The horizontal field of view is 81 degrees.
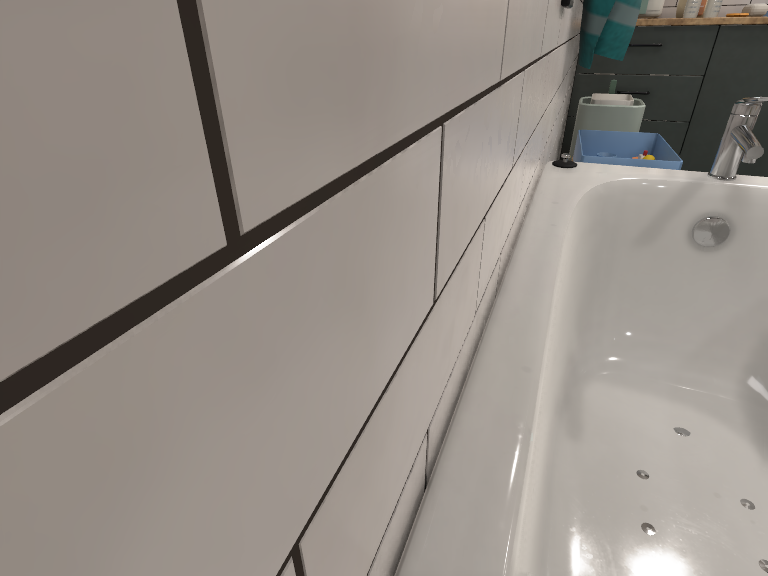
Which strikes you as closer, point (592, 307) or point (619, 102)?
point (592, 307)

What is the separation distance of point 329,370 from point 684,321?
3.711 feet

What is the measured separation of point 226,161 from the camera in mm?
81

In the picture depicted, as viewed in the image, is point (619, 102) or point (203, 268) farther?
point (619, 102)

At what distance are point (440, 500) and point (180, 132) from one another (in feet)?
1.011

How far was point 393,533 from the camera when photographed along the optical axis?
26.2 centimetres

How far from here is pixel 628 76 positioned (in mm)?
1951

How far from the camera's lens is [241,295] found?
90 mm

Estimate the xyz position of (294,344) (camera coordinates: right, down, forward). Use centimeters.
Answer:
(-2.3, 1.4, 11.4)

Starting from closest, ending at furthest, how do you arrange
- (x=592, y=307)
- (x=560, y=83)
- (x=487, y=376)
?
(x=487, y=376)
(x=592, y=307)
(x=560, y=83)

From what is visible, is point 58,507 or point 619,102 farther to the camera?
point 619,102

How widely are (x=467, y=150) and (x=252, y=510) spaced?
0.219 metres

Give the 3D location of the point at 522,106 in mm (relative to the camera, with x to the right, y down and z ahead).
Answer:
(147, -192, 476)

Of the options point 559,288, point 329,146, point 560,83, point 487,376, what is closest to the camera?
point 329,146

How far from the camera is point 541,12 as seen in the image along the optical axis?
48.4cm

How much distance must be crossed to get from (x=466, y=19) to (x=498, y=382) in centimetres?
30.5

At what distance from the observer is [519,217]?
69.9 cm

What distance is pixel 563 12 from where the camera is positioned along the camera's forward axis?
31.15 inches

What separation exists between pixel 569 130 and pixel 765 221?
4.493ft

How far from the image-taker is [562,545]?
2.307ft

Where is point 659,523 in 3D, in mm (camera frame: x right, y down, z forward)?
(453, 387, 738)

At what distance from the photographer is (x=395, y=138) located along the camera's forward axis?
15.3 centimetres

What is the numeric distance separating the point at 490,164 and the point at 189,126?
0.308 m
